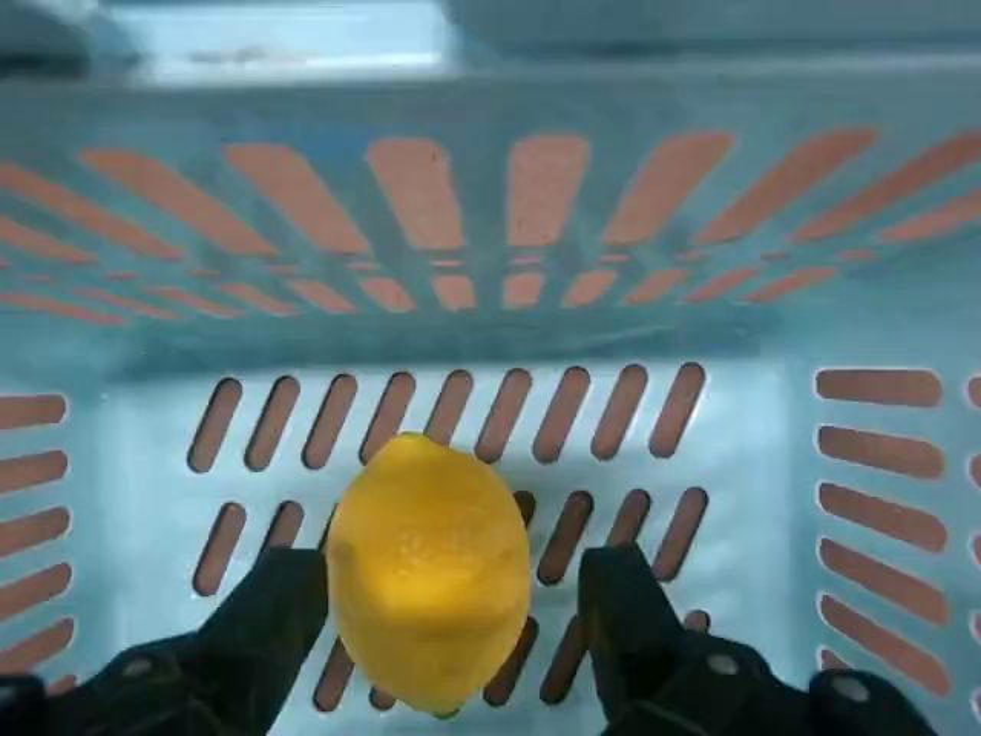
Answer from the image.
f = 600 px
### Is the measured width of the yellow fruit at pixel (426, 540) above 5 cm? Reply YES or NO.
YES

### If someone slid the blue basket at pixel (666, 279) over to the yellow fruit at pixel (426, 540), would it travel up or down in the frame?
down

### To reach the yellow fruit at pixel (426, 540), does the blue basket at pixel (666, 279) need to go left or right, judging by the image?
left

